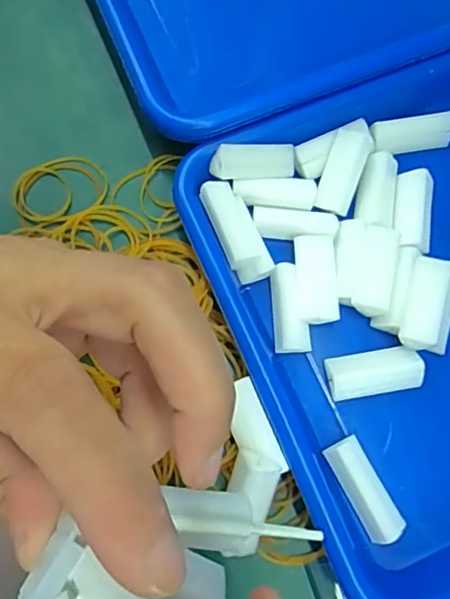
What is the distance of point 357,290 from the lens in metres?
0.287

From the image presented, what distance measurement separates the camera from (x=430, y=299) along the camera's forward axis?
277 millimetres

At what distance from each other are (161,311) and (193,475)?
37 millimetres

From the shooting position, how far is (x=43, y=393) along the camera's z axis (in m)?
0.102

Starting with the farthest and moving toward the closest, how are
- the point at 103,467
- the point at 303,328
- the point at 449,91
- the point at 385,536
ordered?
the point at 449,91, the point at 303,328, the point at 385,536, the point at 103,467

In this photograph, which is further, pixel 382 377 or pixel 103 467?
pixel 382 377

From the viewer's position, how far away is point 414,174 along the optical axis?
1.022ft

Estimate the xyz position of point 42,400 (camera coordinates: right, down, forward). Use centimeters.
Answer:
(-3.4, 1.9, 10.2)

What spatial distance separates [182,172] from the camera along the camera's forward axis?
0.291m

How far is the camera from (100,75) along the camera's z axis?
339mm

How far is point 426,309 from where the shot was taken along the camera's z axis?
0.902 ft

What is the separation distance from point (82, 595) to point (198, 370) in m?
0.067

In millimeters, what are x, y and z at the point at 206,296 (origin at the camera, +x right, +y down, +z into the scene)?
(-10, -2, 287)

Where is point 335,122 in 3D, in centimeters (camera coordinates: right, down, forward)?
(6.2, -10.1, 31.0)

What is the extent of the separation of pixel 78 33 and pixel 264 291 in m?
0.211

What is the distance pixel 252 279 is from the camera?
293mm

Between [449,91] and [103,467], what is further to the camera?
[449,91]

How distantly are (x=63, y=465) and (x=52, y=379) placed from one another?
0.015 m

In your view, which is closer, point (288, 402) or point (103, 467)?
point (103, 467)

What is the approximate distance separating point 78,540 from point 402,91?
0.283 metres

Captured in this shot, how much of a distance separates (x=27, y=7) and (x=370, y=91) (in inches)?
9.06

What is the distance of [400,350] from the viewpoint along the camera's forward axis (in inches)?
11.30

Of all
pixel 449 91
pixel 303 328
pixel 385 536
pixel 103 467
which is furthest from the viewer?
pixel 449 91
